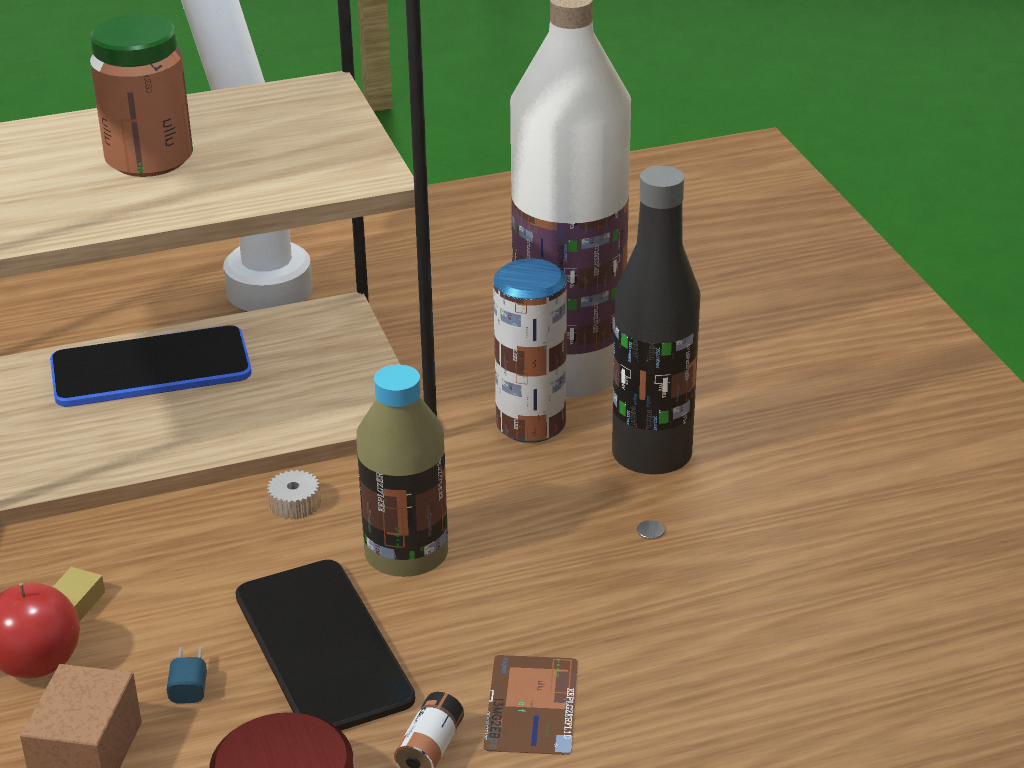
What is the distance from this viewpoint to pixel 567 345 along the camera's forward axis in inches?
57.96

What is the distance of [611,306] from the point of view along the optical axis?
1.468 m

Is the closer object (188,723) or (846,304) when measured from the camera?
(188,723)

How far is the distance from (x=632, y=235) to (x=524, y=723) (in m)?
0.613

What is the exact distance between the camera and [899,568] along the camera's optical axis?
4.350 ft

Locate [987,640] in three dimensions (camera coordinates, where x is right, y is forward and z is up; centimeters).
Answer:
(31.1, 126.5, -16.8)

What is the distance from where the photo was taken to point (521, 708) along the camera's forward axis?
1.216 meters

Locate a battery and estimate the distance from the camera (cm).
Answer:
[430, 732], 116.6 cm

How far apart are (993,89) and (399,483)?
278.7 cm

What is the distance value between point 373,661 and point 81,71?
9.486 feet

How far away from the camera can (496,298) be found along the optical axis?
1392mm

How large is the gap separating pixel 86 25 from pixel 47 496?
9.501 feet

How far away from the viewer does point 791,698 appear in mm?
1222

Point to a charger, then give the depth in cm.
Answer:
(187, 678), 121.6 cm

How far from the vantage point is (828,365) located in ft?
5.026

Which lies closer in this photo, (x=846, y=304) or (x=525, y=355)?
(x=525, y=355)

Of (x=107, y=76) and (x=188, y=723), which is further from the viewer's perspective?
(x=107, y=76)

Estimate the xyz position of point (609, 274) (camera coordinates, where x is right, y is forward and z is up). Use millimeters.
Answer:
(73, 1449, 82)

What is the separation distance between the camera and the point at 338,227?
1722 millimetres
